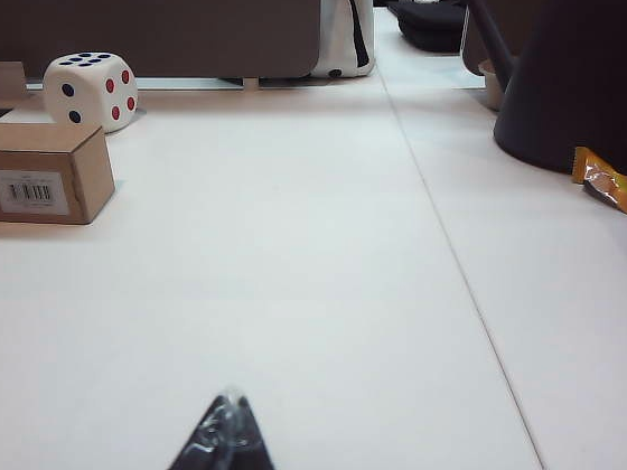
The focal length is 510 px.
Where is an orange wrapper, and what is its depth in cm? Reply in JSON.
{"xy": [602, 178], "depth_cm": 46.0}
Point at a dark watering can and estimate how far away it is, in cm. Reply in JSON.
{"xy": [569, 67], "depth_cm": 47.6}
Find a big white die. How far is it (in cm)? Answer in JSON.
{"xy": [89, 90], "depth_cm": 58.3}
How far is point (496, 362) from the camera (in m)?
0.297
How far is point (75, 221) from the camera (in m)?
0.437
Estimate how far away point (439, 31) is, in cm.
91.3
